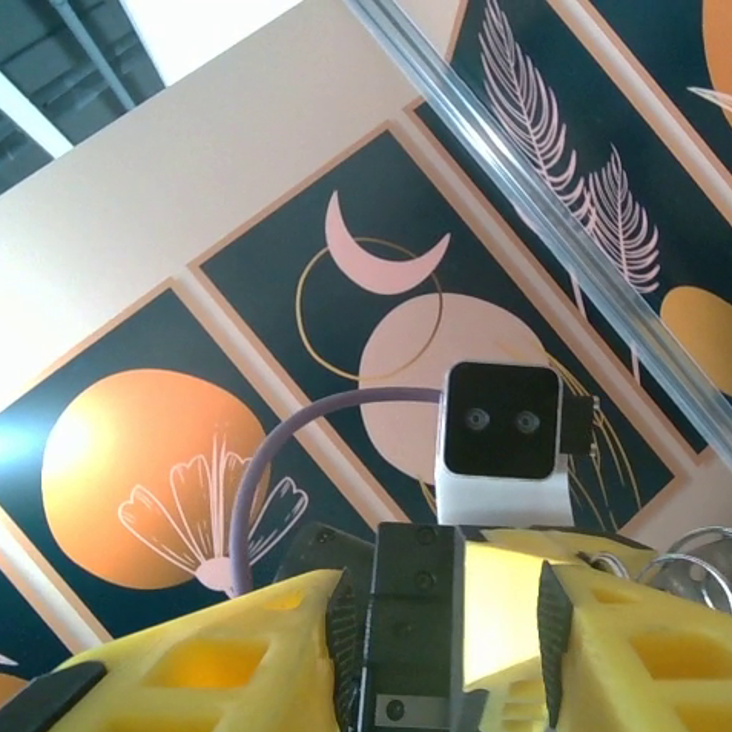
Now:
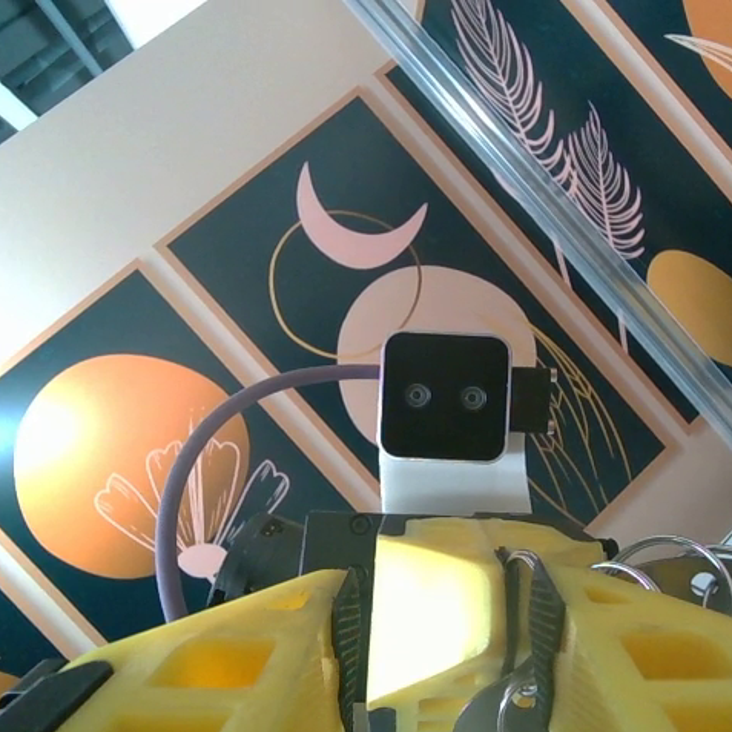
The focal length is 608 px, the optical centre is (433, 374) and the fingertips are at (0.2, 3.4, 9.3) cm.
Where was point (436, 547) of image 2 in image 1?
[524, 551]
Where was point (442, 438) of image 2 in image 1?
[498, 458]
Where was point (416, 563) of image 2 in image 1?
[512, 564]
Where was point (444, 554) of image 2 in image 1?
[533, 558]
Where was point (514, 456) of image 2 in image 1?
[561, 476]
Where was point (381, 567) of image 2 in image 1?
[474, 570]
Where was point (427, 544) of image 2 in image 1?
[515, 549]
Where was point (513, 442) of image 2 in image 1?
[560, 463]
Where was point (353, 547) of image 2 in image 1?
[422, 555]
